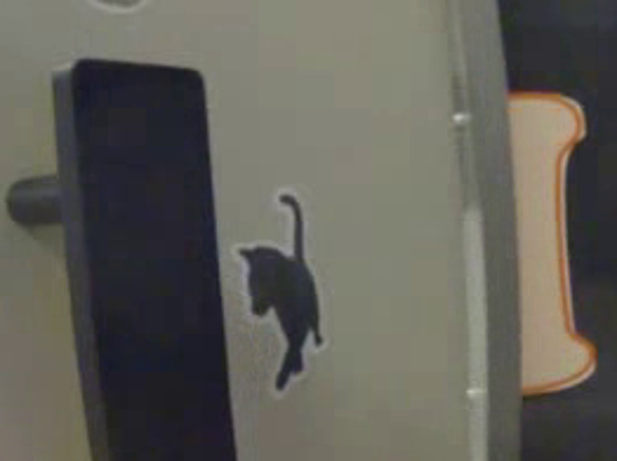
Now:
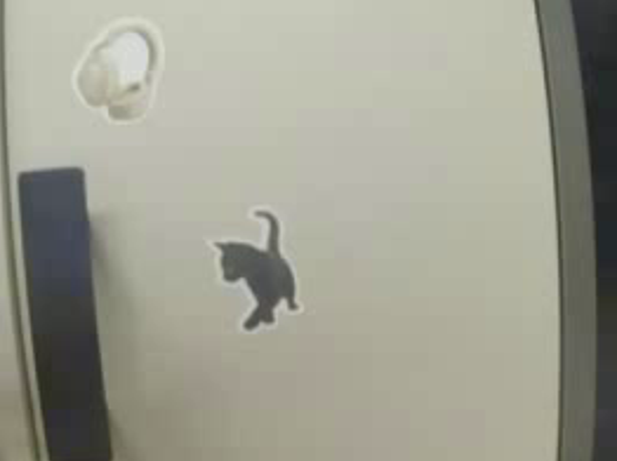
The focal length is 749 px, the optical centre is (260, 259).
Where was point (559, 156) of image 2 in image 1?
[469, 135]
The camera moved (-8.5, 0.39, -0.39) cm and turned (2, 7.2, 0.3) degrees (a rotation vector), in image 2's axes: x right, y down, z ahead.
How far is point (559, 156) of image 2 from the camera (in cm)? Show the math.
In image 1: (469, 135)
Lens distortion: too large to triangulate
Depth ~ 31.3 cm
